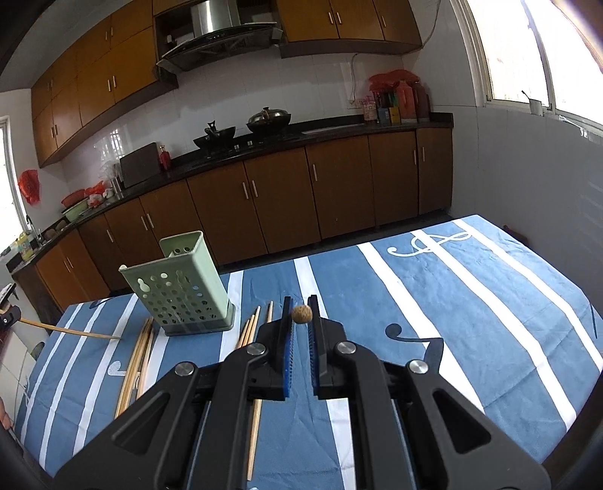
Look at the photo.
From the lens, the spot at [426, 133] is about 1360 mm away.
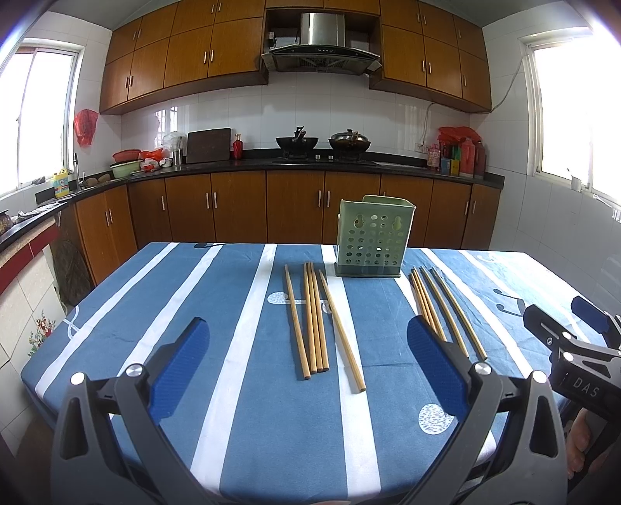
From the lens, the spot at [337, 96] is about 1761 mm away.
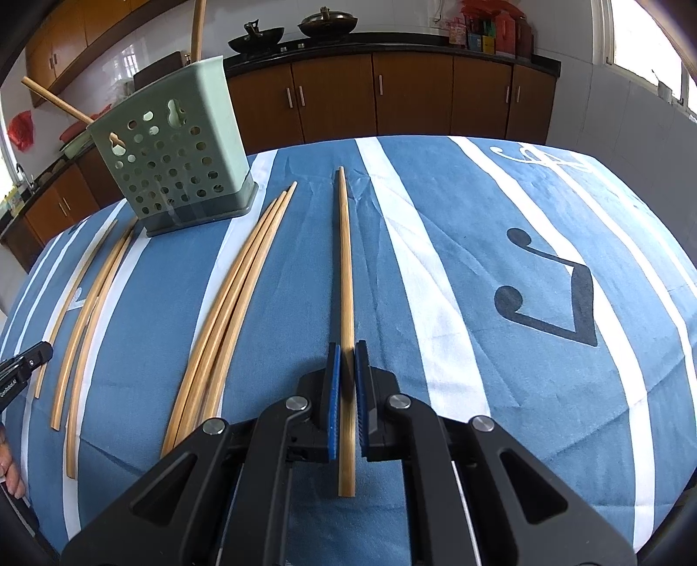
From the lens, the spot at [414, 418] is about 70 mm away.
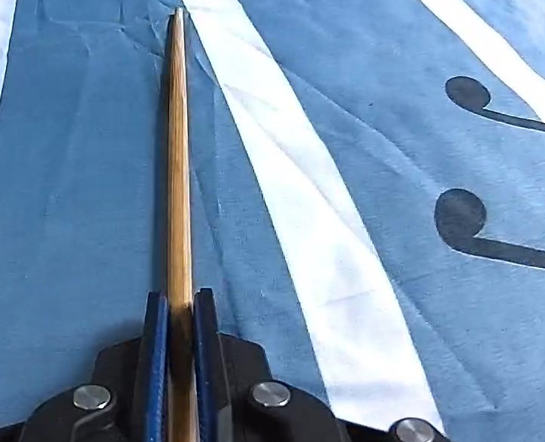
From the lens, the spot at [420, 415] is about 116 mm away.
